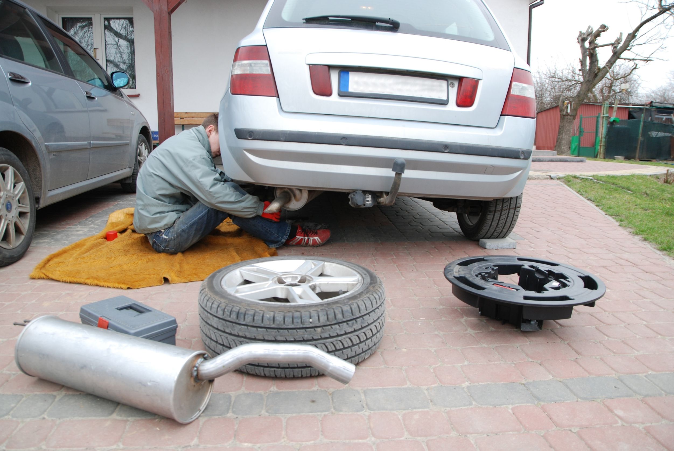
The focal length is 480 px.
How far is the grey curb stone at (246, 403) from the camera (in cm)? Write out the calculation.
Endpoints: (232, 404), (263, 404)
Actual size ≈ 11.4 cm
Size in pixels = 263 - 232 = 31 px
Distance = focal length * actual size / size in pixels = 480 * 11.4 / 31 = 176.5 cm
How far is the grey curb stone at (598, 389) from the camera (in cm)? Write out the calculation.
Endpoints: (563, 380), (633, 395)
Actual size ≈ 28.4 cm
Size in pixels = sqrt((633 - 563)^2 + (395 - 380)^2) = 72 px
Distance = focal length * actual size / size in pixels = 480 * 28.4 / 72 = 189.3 cm
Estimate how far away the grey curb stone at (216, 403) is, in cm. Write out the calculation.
Endpoints: (201, 415), (231, 395)
Actual size ≈ 12.9 cm
Size in pixels = sqrt((231 - 201)^2 + (415 - 395)^2) = 36 px
Distance = focal length * actual size / size in pixels = 480 * 12.9 / 36 = 172.0 cm
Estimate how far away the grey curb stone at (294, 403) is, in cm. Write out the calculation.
Endpoints: (265, 403), (330, 400)
Actual size ≈ 23.9 cm
Size in pixels = sqrt((330 - 265)^2 + (403 - 400)^2) = 65 px
Distance = focal length * actual size / size in pixels = 480 * 23.9 / 65 = 176.5 cm
